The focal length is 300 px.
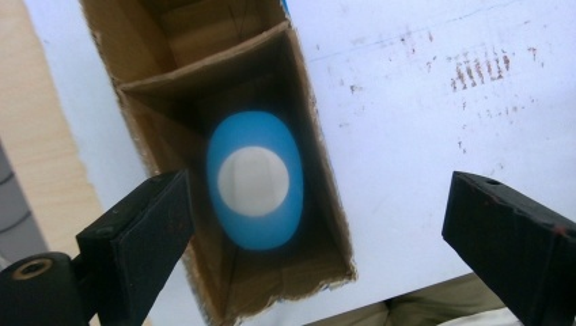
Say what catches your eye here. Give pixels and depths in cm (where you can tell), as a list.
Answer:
- open box (319, 169)
- blue bottle (254, 181): 14.5 cm

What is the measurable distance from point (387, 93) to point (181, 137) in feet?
0.744

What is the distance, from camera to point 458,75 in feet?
1.089

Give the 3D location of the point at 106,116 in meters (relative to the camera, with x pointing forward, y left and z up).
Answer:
(0.318, 0.196, 0.051)

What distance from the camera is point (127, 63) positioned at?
6.91 inches

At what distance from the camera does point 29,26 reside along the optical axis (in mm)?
306

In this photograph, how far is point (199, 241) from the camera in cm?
19.3

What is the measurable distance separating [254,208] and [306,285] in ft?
0.235

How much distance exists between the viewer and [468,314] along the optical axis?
48.4 centimetres

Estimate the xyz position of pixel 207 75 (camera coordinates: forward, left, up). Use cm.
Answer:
(18.8, 5.1, 5.6)

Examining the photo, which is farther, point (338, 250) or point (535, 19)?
point (535, 19)

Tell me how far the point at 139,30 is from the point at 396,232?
12.97 inches

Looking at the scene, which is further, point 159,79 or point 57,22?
point 57,22

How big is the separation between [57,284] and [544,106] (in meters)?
0.459

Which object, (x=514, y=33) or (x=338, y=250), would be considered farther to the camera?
(x=514, y=33)

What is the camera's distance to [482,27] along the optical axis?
0.327 m

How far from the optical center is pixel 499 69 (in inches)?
13.16

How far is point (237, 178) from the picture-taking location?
0.476 feet
